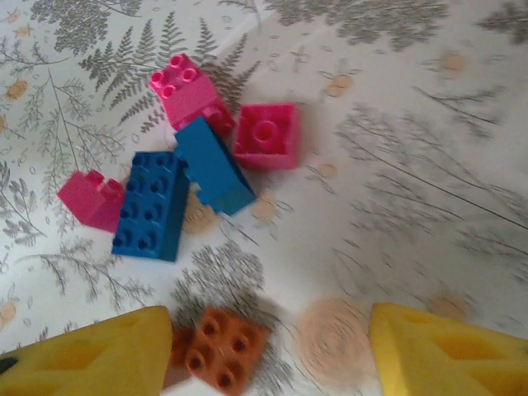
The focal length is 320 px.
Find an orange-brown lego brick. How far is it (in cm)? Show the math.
Position in the image: (226, 351)
Edges: (194, 337), (256, 366)
Span in pixels = √((256 − 194)² + (366 − 337)²) = 68 px
Physical span ≈ 3.2 cm
Distance = focal length × physical span ÷ span in pixels = 320 × 3.2 ÷ 68 = 15.1 cm
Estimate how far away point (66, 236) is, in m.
0.216
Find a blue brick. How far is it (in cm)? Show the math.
Position in the image: (151, 216)
Edges: (143, 256), (162, 152)
Span in pixels = √((162 − 143)² + (256 − 152)²) = 106 px
Physical span ≈ 6.1 cm
Distance = focal length × physical span ÷ span in pixels = 320 × 6.1 ÷ 106 = 18.4 cm
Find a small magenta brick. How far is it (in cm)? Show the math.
Position in the image: (266, 144)
Edges: (266, 104), (266, 170)
Span in pixels = 170 − 104 = 66 px
Physical span ≈ 3.6 cm
Distance = focal length × physical span ÷ span in pixels = 320 × 3.6 ÷ 66 = 17.5 cm
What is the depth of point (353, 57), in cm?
19.8
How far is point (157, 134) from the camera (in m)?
0.221
